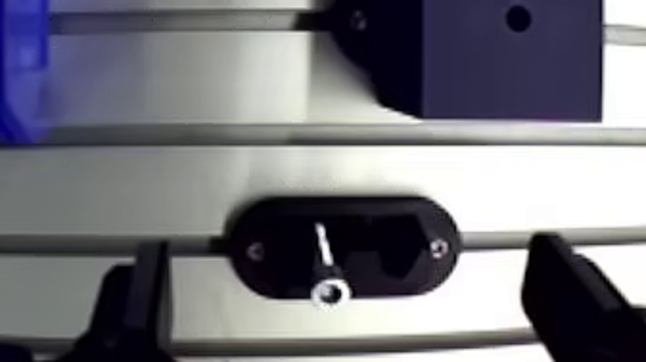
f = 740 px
**Question:** Is the separation between the point at (434, 89) and the camera under 400 mm? Answer yes or no.
**Answer:** yes

**Question:** Is the separation between the point at (503, 209) and the camera under 600 mm? Answer yes or no.
**Answer:** yes

**Question:** Is the separation between the point at (259, 14) and the camera under 600 mm? Answer yes or no.
**Answer:** yes

**Question:** Is the separation between the point at (81, 90) and the camera under 200 mm? Answer yes or no.
**Answer:** no

**Question:** Is the separation between the point at (531, 138) and the camera under 470 mm? Answer yes or no.
**Answer:** yes

**Question:** Is the separation between the point at (531, 90) and the camera under 100 mm? Answer yes or no.
**Answer:** no

**Question:** Where along the depth axis is the point at (211, 357), counting from the camera? (in mm) No need to be exact.
**Answer:** about 340 mm

